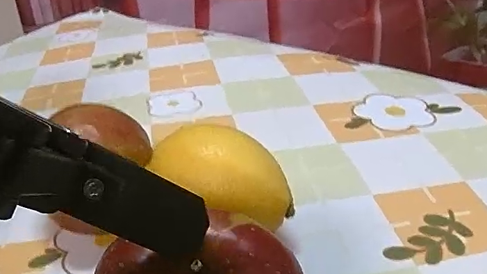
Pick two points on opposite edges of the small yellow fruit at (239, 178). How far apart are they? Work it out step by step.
True size ~ 6.2 cm
Edges: (170, 133), (291, 212)
Size in pixels = sqrt((291 - 170)**2 + (212 - 133)**2) = 145 px
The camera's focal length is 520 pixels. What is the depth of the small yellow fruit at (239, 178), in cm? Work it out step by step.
Distance = focal length * true size / size in pixels = 520 * 6.2 / 145 = 22.2 cm
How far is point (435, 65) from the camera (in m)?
0.923
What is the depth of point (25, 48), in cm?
55.0
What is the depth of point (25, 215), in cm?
27.9
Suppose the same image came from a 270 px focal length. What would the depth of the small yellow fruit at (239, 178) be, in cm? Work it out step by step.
Distance = focal length * true size / size in pixels = 270 * 6.2 / 145 = 11.5 cm
